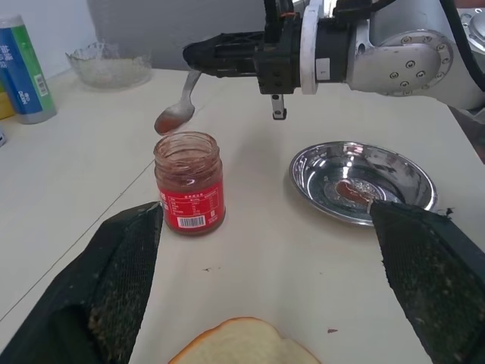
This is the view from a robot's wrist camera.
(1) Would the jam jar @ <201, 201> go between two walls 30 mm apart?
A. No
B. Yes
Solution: A
